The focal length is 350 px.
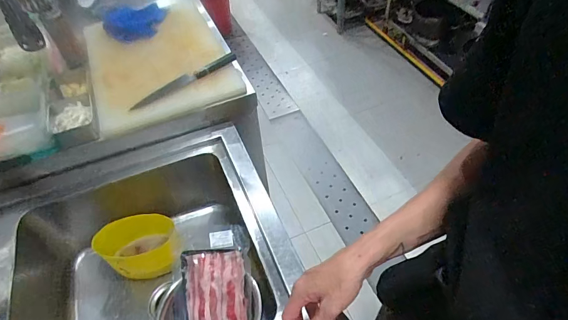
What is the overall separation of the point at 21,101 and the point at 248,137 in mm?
641

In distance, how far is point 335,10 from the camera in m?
2.648

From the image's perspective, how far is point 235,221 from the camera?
111.6cm

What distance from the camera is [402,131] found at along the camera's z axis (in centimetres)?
198.1

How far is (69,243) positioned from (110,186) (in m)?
0.215

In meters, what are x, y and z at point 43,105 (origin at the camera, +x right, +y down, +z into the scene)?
(-0.641, -0.146, 0.941)

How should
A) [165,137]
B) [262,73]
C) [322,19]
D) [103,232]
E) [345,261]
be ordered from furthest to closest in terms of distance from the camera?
[322,19], [262,73], [165,137], [103,232], [345,261]

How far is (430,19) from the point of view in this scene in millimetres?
2206

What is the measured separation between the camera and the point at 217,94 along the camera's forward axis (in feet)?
3.193

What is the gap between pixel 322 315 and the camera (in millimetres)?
427

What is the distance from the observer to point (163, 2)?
1.821 metres

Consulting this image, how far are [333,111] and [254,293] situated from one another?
4.820 ft

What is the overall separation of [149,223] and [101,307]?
0.816 feet

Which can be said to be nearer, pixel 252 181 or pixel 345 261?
pixel 345 261

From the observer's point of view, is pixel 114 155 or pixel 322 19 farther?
pixel 322 19

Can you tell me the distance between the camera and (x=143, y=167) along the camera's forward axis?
3.061 ft

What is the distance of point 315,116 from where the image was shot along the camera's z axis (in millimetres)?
2102

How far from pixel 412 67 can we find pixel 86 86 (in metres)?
1.959

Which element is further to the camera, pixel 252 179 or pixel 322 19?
pixel 322 19

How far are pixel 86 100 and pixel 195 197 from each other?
1.319 feet

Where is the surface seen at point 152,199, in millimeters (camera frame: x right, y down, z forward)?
(-383, 117, 1021)

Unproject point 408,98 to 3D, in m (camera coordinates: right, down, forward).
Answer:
(0.746, -0.367, 2.089)

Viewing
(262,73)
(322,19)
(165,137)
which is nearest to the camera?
(165,137)
